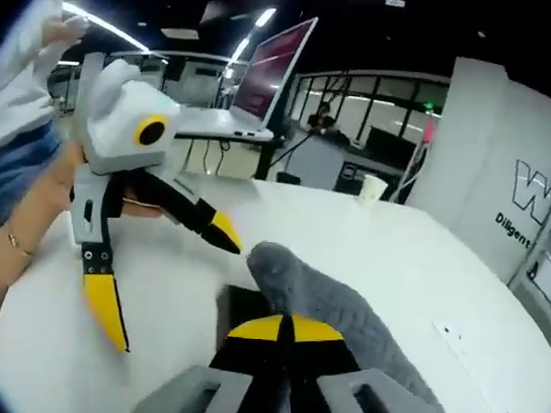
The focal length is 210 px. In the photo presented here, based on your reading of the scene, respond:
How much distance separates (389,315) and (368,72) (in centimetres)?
469.5

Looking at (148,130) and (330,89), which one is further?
(330,89)

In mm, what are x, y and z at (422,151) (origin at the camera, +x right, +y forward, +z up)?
(1705, 2007, 670)

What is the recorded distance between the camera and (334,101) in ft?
14.666

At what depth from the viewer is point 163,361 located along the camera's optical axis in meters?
0.124

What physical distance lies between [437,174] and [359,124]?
2.371 metres

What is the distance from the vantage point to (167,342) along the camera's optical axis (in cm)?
14.2

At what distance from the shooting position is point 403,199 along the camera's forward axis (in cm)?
239.6

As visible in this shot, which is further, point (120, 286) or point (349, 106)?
point (349, 106)

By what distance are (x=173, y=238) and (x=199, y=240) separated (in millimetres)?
36

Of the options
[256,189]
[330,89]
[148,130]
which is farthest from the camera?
[330,89]

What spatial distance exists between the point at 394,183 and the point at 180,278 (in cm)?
268.7

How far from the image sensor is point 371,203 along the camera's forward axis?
588mm

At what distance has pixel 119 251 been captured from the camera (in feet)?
0.688

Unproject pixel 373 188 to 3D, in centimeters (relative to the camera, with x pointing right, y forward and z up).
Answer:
(28.0, 57.0, 5.3)

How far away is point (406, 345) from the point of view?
0.189m

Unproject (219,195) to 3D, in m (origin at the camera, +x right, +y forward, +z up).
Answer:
(-0.110, 0.411, 0.021)

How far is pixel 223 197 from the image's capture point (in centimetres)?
40.6

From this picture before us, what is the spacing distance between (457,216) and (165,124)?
8.626 feet

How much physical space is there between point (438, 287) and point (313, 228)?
29.4cm

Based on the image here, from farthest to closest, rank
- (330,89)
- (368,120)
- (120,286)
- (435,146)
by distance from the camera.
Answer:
(330,89) > (368,120) > (435,146) > (120,286)

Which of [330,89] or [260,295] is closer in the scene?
[260,295]

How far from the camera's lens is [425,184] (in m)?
2.075
